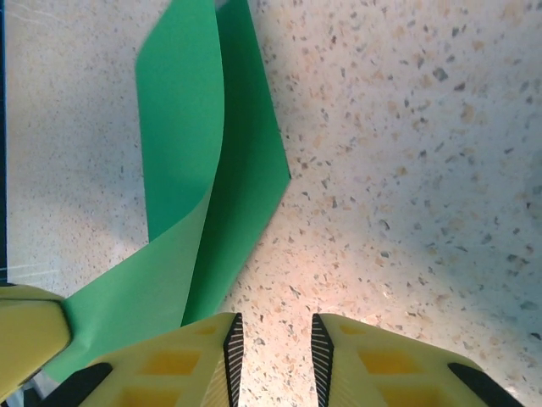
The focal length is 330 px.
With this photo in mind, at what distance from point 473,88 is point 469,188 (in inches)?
1.18

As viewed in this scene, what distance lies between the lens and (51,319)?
0.10m

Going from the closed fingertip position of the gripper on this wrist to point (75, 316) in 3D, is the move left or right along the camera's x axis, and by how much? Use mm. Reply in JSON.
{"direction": "left", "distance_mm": 67}

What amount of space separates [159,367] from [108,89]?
25.4 centimetres

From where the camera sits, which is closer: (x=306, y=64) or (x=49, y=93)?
(x=306, y=64)

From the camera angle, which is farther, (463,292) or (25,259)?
(25,259)

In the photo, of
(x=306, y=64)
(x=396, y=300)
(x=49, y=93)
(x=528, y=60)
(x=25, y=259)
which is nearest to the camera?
(x=528, y=60)

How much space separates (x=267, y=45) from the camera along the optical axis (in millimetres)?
152

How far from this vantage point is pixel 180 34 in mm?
191

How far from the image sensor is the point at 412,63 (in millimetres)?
110

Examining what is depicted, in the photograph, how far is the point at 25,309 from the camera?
0.328ft

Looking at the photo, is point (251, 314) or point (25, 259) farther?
point (25, 259)

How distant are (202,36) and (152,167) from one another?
0.09 meters

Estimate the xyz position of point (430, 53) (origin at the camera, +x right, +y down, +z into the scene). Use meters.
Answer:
(0.051, -0.049, 0.106)

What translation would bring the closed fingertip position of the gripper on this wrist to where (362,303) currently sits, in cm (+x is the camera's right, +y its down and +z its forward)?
(3.3, 0.2, 3.2)

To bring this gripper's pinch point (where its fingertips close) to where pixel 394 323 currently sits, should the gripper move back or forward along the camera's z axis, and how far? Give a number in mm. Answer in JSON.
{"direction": "forward", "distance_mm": 24}

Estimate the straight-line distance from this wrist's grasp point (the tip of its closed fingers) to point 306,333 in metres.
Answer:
0.06

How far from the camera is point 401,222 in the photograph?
114 millimetres

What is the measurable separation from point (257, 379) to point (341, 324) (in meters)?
0.10

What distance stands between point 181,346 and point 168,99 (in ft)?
0.56

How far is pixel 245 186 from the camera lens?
0.522ft

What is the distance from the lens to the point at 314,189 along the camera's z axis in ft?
0.45

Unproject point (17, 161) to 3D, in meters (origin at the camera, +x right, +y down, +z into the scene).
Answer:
(-0.361, -0.064, 0.465)

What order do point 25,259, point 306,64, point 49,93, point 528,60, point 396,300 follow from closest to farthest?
point 528,60
point 396,300
point 306,64
point 49,93
point 25,259

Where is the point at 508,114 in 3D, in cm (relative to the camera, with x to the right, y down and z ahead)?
(6.7, -2.6, 9.3)

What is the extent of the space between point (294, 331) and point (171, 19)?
190 mm

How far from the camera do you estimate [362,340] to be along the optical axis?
0.07 m
